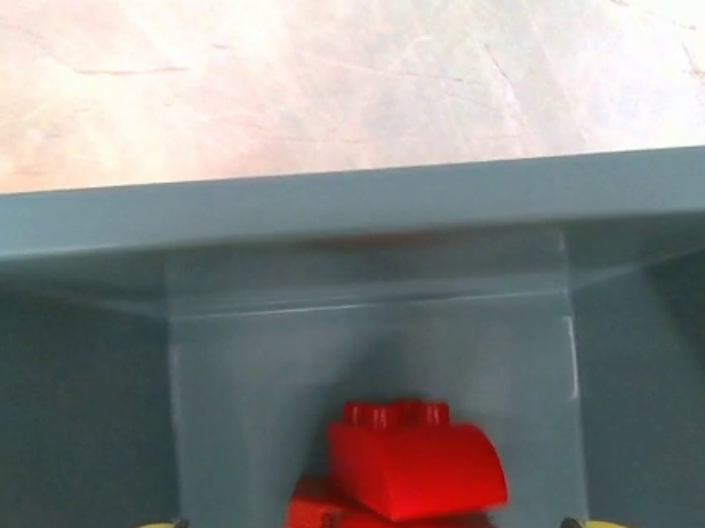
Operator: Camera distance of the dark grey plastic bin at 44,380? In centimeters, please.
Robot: 12.4 cm
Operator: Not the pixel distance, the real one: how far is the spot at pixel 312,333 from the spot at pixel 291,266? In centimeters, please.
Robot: 8.2 cm
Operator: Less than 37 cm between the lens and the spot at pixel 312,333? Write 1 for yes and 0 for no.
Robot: 1
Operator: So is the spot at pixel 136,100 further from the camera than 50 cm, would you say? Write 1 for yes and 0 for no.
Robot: 0
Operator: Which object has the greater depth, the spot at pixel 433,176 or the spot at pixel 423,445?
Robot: the spot at pixel 423,445
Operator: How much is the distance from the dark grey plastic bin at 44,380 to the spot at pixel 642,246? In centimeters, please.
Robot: 12.0 cm
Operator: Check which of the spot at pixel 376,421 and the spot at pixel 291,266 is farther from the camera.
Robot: the spot at pixel 376,421
